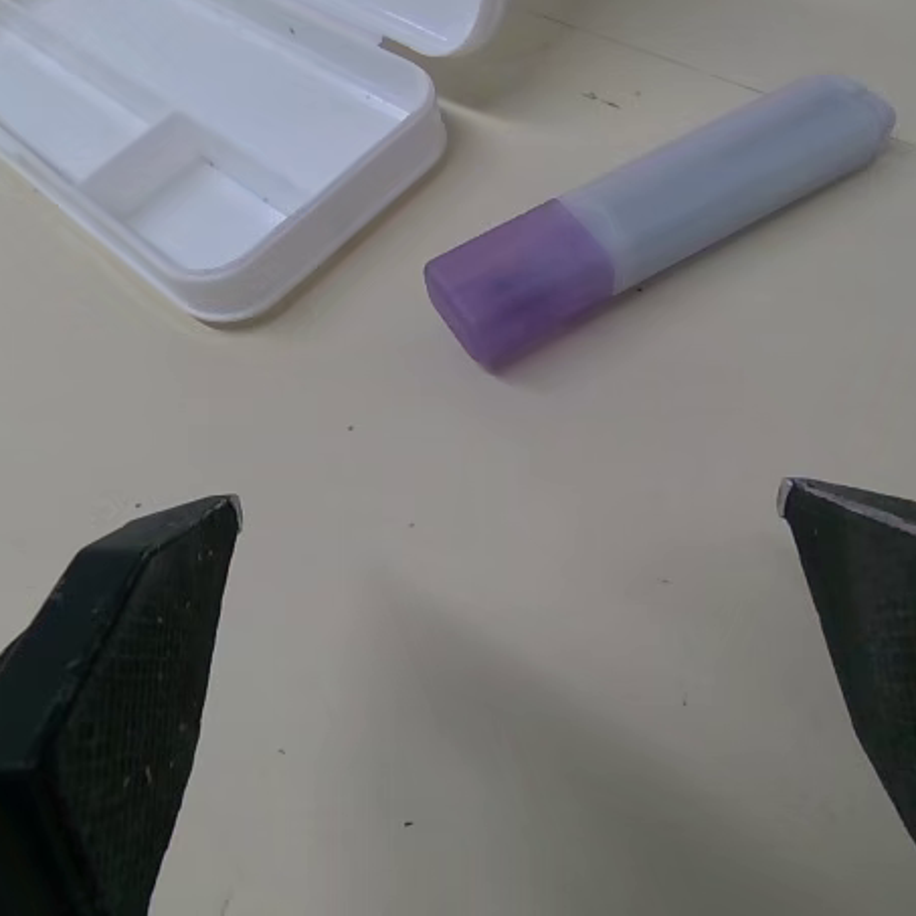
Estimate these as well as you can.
How wide is the lilac marker from the gripper's point of view? Answer in millimetres. Just the number.
23
Tell me the distance from the viewpoint to the lilac marker. Answer in millimetres. Just the number.
162
